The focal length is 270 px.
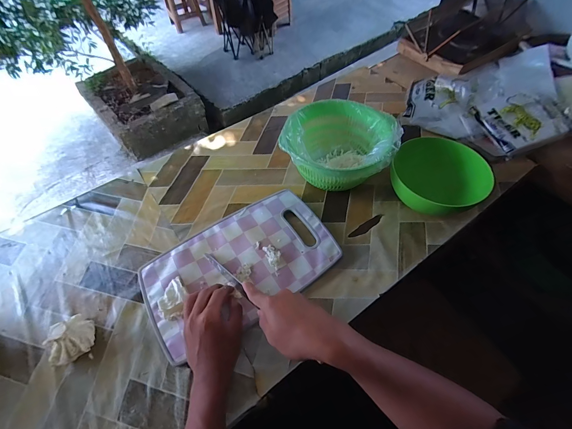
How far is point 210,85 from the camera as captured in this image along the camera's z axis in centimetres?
239.6

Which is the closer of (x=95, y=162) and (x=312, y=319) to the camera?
(x=312, y=319)

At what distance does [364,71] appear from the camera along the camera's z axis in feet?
2.967

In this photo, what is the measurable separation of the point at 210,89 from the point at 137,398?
8.070ft

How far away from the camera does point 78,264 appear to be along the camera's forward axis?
54.0cm

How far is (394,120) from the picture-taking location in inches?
22.13

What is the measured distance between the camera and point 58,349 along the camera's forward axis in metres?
0.422

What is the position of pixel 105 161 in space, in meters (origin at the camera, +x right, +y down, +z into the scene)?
(-1.392, -0.412, 2.069)

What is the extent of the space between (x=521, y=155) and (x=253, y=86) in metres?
2.223

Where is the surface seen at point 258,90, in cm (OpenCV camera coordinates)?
(-24.6, -111.3, 241.6)

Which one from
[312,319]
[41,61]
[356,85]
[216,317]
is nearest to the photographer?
[312,319]

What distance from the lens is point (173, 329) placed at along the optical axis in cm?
45.3

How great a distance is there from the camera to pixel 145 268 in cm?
51.8

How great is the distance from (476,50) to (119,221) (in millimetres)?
1177

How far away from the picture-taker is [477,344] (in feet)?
3.898

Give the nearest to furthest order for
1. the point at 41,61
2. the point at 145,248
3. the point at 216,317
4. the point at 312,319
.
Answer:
the point at 312,319 < the point at 216,317 < the point at 145,248 < the point at 41,61

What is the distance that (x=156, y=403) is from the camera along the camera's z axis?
0.404 meters

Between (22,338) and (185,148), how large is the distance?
19.95 inches

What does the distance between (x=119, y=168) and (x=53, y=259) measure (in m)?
1.753

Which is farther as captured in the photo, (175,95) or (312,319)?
(175,95)

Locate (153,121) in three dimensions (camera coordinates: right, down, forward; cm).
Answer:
(-96.9, -68.1, 196.5)

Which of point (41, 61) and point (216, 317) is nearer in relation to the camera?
point (216, 317)

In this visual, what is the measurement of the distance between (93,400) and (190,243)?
0.920 ft
